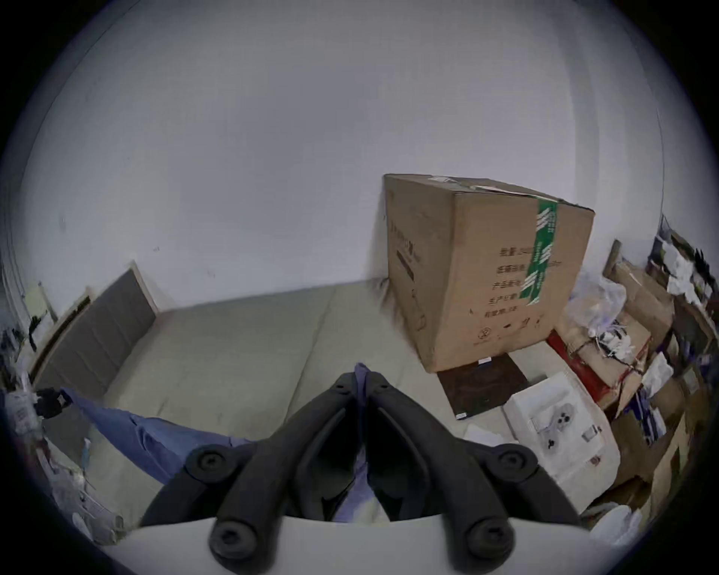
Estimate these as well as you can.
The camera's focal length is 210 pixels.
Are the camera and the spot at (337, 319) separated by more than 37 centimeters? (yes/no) yes
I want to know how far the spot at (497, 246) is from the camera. about 38.1 centimeters
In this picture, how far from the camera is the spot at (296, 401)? about 53.0 centimeters
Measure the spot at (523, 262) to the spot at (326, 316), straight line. about 71.7 centimeters
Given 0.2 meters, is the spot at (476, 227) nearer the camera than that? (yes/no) no
